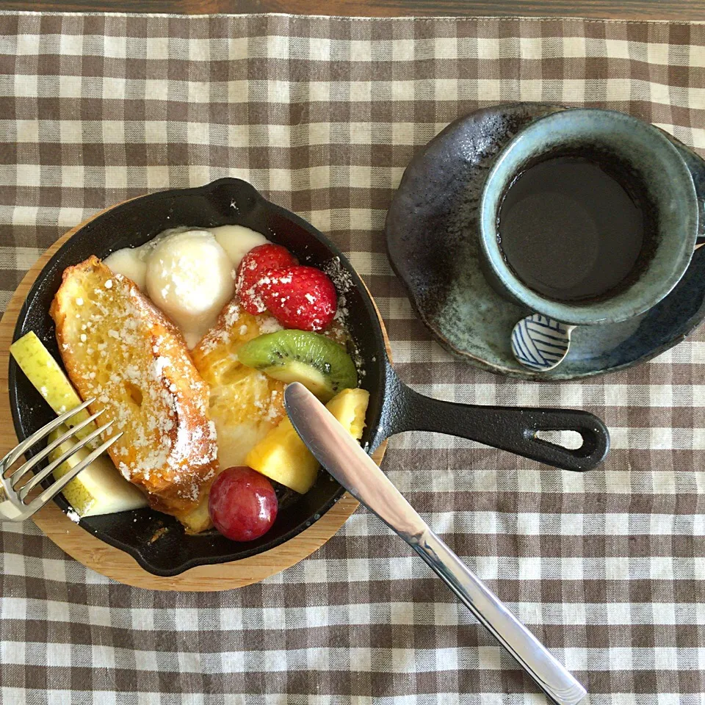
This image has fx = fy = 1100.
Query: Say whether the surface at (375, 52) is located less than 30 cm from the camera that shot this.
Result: no
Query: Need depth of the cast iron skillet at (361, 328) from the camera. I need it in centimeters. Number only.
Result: 48.1
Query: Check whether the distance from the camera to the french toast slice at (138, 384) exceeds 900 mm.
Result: no
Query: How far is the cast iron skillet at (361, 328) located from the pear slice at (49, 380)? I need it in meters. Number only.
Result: 0.135
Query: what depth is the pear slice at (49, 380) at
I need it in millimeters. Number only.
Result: 467
